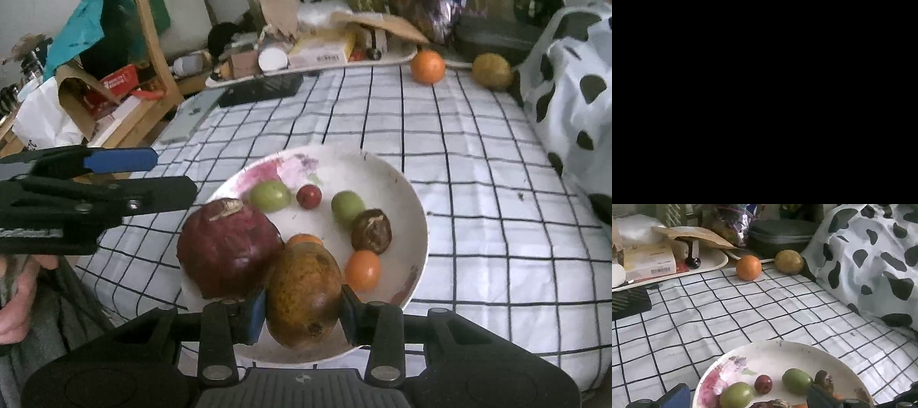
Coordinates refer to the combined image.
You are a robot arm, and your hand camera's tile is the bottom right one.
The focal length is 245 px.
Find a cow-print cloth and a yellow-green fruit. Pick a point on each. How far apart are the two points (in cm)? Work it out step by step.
Cow-print cloth: at (915, 245), depth ≈ 49.7 cm
Yellow-green fruit: at (789, 262), depth ≈ 50.8 cm
Difference across the image ≈ 35.4 cm
Depth difference = 50.8 − 49.7 = 1.1 cm
Distance = √(difference across the image² + depth difference²) = √(35.4² + 1.1²) = 35.4 cm
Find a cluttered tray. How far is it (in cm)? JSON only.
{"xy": [633, 278], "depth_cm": 44.4}
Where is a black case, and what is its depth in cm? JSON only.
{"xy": [780, 235], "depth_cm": 52.3}
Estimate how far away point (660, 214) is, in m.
0.533
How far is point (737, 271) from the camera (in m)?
0.483
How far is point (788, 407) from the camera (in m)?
0.189
